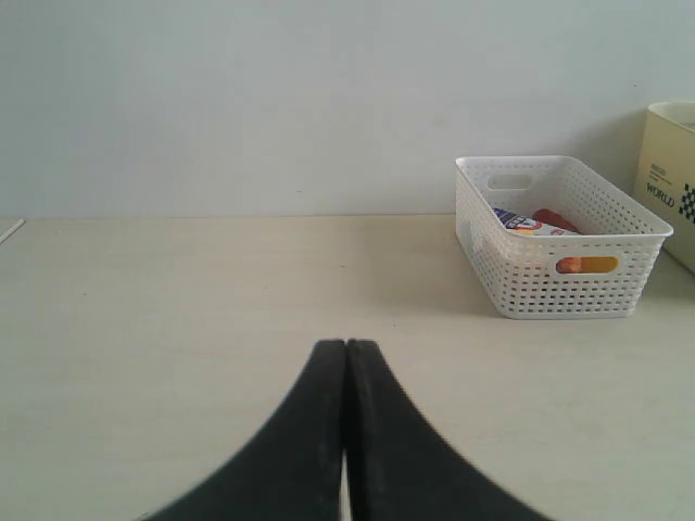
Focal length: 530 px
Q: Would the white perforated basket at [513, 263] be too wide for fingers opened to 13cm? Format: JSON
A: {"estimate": true}
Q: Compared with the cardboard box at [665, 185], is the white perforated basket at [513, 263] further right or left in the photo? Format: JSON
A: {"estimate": "left"}
